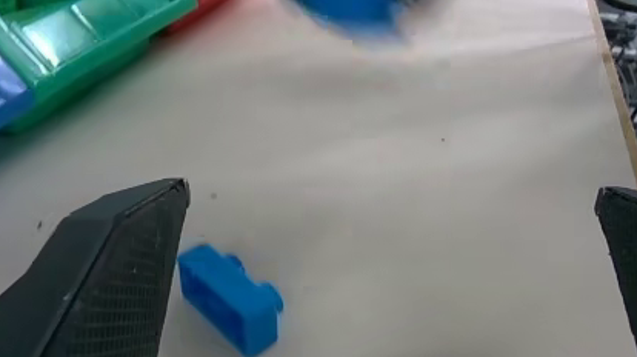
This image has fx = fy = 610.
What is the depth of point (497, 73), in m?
0.31
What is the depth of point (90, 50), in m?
0.24
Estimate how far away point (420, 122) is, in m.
0.26
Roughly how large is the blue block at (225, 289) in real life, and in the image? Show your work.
Physical span ≈ 3.5 cm
Endpoints: (187, 251), (276, 338)
Span in pixels = √((276 − 187)² + (338 − 251)²) = 124 px
